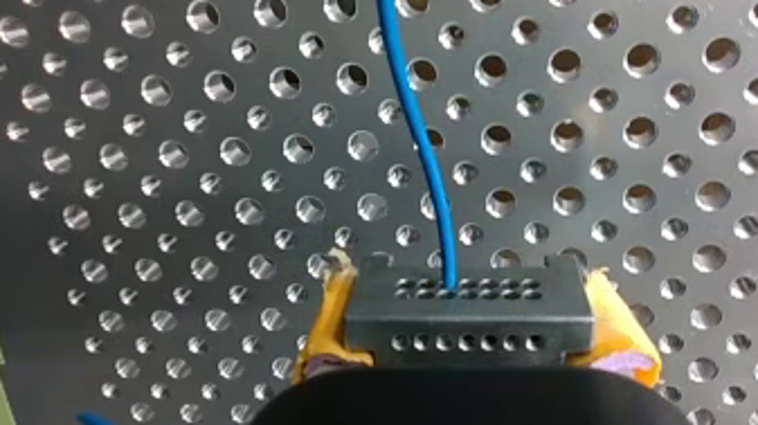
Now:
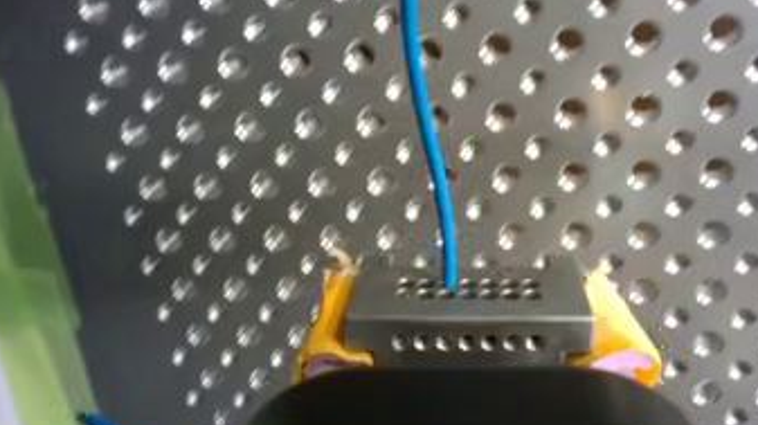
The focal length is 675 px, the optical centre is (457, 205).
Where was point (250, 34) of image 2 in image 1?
[238, 57]
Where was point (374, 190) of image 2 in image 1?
[365, 214]
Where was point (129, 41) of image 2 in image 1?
[111, 62]
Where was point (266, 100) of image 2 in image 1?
[254, 123]
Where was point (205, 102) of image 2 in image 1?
[189, 126]
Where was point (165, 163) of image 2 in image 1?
[145, 190]
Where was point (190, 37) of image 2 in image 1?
[174, 58]
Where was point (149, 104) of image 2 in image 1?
[130, 128]
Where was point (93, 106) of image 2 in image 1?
[70, 130]
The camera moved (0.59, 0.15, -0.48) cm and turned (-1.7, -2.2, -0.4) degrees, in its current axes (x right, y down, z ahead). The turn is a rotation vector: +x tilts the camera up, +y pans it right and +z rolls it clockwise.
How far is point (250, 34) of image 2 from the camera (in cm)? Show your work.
In image 1: (238, 57)
Lens distortion: small
Corrected for the turn = (238, 57) rotated by (1.7, 2.2, 0.4) degrees = (266, 36)
Parallax in x = 266 - 250 = 16 px
Pixels from centre = 266 - 457 = -191 px
Depth = (focal length * move right - pixels from centre * move ahead) / parallax = (675 * 0.59 - (-191) * (-0.48)) / 16 = (398.25 - 91.68) / 16 = 306.57 / 16 = 19.2 cm
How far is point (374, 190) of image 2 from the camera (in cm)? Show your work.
In image 1: (365, 214)
Lens distortion: small
Corrected for the turn = (365, 214) rotated by (1.7, 2.2, 0.4) degrees = (391, 193)
Parallax in x = 391 - 374 = 17 px
Pixels from centre = 391 - 457 = -66 px
Depth = (focal length * move right - pixels from centre * move ahead) / parallax = (675 * 0.59 - (-66) * (-0.48)) / 17 = (398.25 - 31.68) / 17 = 366.57 / 17 = 21.6 cm
